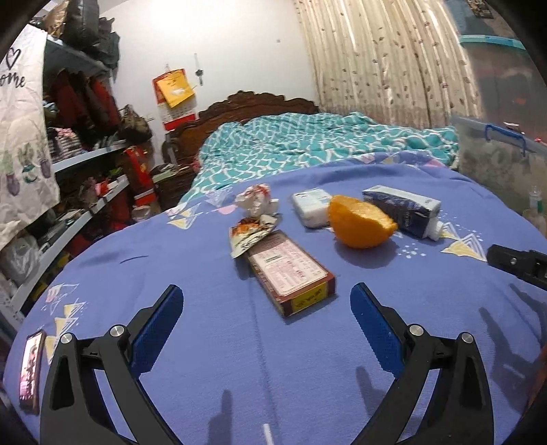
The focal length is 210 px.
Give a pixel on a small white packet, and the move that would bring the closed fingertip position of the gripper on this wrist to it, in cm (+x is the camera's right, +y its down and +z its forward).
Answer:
(313, 207), offset (6.8, -6.9, 18.0)

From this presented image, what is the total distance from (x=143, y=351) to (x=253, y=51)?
263.6cm

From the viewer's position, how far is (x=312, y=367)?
0.442 ft

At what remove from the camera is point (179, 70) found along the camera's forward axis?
160.9 centimetres

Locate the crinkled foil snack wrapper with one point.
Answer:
[251, 233]

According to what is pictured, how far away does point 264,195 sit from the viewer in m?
0.333

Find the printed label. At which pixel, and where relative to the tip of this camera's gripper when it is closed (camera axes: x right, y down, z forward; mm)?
[291,274], offset (23, 8, 70)

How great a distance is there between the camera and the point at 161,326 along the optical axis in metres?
0.080

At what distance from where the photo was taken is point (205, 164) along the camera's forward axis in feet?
4.573

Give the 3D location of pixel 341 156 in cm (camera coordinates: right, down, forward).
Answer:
(28.1, -28.4, 74.1)

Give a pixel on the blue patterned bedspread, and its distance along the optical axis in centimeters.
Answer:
[205,342], 17.1 centimeters

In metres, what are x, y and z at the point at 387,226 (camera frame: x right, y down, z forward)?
(0.136, -0.004, 0.214)

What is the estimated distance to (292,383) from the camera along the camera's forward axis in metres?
0.126

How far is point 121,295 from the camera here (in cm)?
24.6

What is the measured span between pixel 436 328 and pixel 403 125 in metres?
1.659

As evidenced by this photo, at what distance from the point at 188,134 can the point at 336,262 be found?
2.168 metres

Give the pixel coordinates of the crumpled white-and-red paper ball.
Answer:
(256, 202)

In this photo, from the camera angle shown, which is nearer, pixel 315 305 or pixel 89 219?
pixel 315 305

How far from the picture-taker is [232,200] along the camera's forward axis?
0.505m

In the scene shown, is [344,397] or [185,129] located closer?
[344,397]

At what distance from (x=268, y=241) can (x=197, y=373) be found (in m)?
0.171

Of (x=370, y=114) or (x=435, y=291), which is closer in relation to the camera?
(x=435, y=291)
